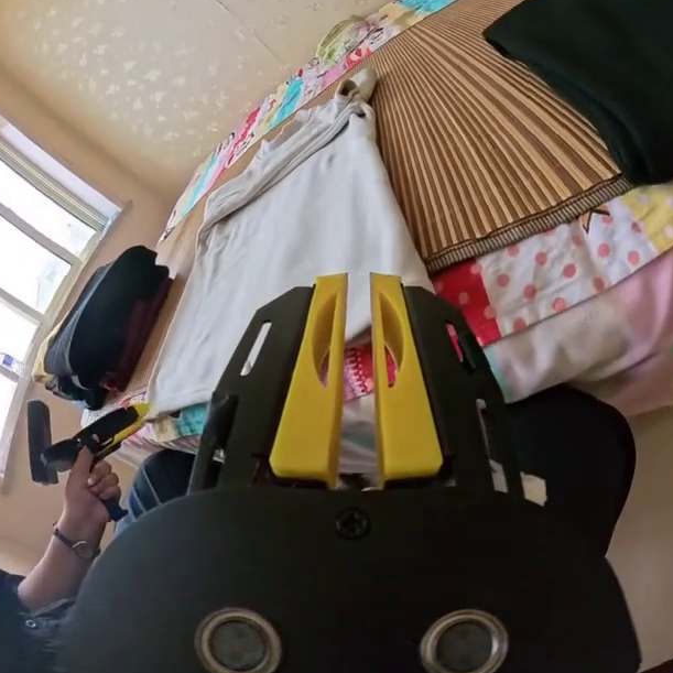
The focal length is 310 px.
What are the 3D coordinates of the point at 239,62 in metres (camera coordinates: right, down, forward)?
(-0.709, -1.830, 1.504)

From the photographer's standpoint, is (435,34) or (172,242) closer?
(435,34)

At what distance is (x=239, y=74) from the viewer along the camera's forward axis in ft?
5.19

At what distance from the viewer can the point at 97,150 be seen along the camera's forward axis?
2.00 metres

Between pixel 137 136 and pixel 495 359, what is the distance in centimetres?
304.9

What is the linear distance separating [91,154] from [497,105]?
3255 millimetres

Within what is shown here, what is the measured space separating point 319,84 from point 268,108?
0.57 m

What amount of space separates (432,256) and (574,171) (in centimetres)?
16.0

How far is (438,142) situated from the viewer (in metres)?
0.34

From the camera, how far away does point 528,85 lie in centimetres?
26.6

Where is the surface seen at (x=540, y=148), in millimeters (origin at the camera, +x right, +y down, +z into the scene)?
(208, -184, 229)

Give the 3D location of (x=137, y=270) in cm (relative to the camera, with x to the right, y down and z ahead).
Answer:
(-66.9, -19.7, 89.3)

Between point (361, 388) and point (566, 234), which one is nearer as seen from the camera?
point (566, 234)

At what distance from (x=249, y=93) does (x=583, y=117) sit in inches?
91.36

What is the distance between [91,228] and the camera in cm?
219.3

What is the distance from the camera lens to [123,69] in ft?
4.67

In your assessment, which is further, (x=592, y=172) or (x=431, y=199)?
(x=431, y=199)

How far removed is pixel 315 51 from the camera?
1.42 metres

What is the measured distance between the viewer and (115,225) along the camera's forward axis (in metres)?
2.14

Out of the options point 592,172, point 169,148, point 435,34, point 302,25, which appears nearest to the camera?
point 592,172

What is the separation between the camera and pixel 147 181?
7.834 feet

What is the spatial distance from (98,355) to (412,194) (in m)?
1.04

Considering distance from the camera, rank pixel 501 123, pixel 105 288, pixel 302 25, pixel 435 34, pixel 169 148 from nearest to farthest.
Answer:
pixel 501 123 → pixel 435 34 → pixel 105 288 → pixel 302 25 → pixel 169 148
